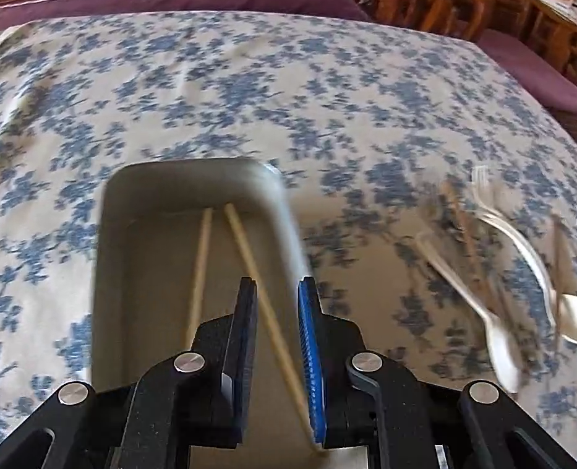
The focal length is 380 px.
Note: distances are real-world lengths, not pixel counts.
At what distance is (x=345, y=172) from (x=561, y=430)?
1.005 feet

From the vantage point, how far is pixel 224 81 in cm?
43.3

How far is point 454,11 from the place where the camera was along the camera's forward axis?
84.2cm

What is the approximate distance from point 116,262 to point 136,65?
31.8 centimetres

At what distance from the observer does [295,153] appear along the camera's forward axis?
1.192 ft

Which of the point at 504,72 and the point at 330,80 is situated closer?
the point at 330,80

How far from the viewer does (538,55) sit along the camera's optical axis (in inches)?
44.76

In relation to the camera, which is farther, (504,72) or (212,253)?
(504,72)

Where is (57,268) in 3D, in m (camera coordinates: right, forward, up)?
(-0.170, 0.244, -0.029)

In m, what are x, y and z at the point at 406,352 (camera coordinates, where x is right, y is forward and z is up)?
(0.082, 0.249, -0.084)

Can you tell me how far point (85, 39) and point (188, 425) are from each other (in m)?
0.59

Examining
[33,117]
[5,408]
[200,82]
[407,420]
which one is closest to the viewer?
[407,420]

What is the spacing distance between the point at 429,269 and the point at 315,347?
0.772 ft

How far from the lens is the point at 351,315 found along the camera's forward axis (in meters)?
0.26

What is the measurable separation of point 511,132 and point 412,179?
0.799 feet

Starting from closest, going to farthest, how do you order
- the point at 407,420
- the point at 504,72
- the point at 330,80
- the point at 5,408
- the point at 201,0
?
1. the point at 407,420
2. the point at 5,408
3. the point at 330,80
4. the point at 504,72
5. the point at 201,0

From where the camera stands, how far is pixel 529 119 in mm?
520

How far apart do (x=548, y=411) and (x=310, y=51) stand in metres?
0.54

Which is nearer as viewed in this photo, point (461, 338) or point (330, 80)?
point (461, 338)

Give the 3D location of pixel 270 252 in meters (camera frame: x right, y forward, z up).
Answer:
(-0.013, 0.281, -0.014)

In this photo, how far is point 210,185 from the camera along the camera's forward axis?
0.28 metres

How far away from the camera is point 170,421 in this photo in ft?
0.21

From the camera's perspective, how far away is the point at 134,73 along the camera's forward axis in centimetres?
42.1
